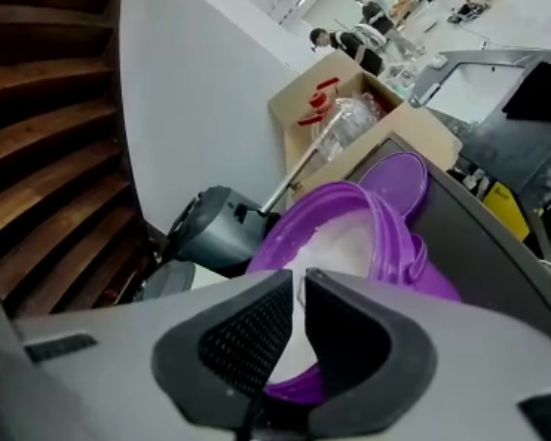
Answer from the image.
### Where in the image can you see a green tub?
not in this picture

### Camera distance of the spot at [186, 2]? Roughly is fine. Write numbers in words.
ninety-one centimetres

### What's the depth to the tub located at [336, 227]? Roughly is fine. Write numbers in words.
twenty-one centimetres

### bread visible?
no

